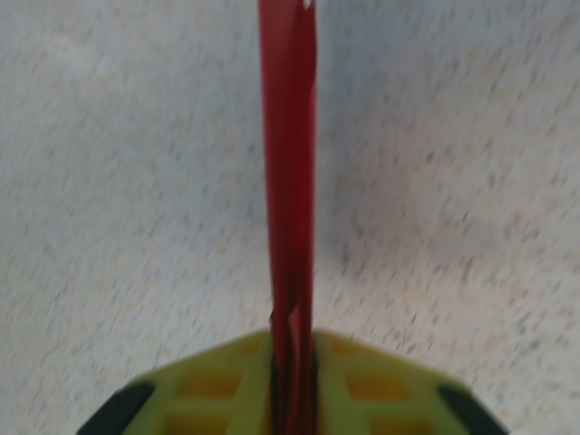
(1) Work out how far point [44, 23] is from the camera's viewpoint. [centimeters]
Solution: 30.1
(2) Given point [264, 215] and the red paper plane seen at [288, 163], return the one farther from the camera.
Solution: point [264, 215]
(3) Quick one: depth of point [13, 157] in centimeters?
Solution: 30.7
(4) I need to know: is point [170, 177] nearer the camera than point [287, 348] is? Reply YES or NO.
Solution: NO
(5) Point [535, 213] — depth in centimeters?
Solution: 14.6
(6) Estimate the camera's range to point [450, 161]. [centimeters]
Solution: 16.1
